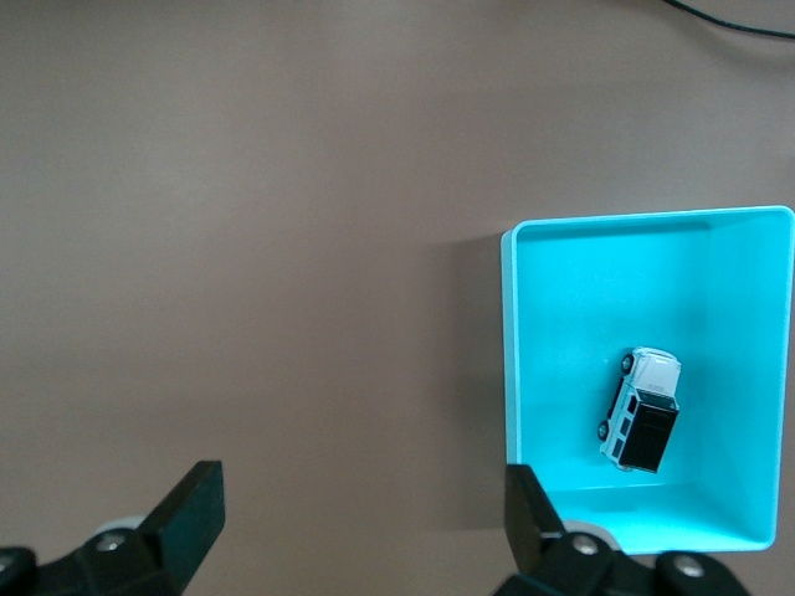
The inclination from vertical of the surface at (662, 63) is 90°.
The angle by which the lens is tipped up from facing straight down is 9°.
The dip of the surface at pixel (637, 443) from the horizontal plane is 3°.
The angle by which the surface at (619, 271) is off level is 0°.
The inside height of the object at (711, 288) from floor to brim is 9.1 centimeters.
